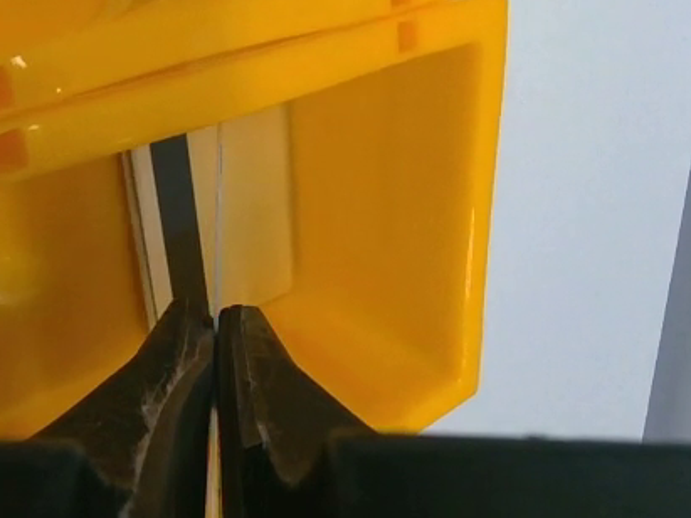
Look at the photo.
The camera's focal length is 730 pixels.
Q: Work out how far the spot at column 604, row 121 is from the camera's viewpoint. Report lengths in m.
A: 0.386m.
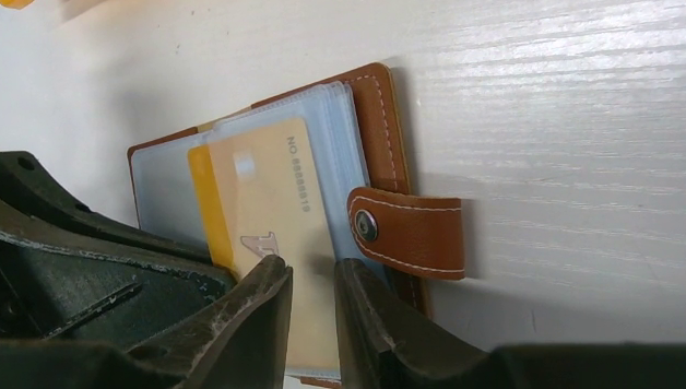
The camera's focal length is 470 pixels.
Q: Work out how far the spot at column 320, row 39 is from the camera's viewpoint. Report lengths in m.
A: 0.158m.
